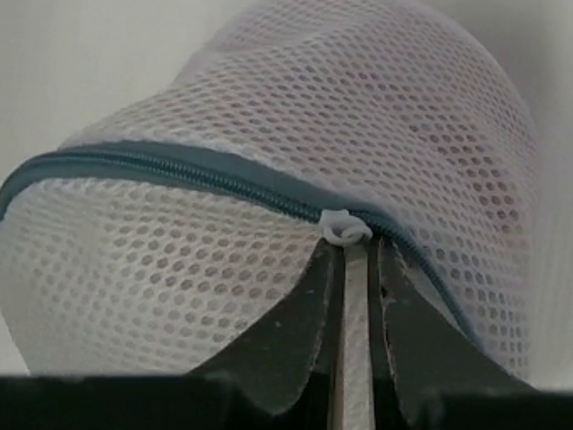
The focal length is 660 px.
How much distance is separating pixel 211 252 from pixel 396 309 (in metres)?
0.063

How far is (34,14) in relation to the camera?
43.6 centimetres

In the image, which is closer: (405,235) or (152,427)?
(152,427)

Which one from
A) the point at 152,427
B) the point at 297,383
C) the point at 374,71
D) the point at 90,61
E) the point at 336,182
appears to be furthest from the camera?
the point at 90,61

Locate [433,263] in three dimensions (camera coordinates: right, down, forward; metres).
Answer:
(0.034, 0.011, 0.149)

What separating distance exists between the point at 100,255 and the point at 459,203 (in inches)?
3.37

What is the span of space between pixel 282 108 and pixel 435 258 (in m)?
0.050

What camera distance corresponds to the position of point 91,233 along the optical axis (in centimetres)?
16.2

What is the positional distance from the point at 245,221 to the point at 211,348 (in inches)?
1.25

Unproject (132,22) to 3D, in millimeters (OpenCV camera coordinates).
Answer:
(-90, -113, 395)

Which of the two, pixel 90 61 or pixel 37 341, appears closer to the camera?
pixel 37 341

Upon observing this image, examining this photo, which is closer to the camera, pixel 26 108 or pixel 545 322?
pixel 545 322

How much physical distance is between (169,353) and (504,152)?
0.330 ft

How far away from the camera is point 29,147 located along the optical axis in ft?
1.428

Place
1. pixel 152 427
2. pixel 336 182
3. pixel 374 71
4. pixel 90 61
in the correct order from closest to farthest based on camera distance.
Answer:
pixel 152 427, pixel 336 182, pixel 374 71, pixel 90 61

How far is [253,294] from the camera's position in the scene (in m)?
0.154

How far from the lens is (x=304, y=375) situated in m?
0.075

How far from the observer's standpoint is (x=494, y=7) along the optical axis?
0.286 metres

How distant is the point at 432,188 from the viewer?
0.155m

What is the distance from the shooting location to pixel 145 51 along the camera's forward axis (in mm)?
390

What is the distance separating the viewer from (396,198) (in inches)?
5.81

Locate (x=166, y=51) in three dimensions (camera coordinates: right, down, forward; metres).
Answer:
(-0.068, -0.094, 0.382)

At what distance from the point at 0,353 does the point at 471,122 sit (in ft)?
1.213
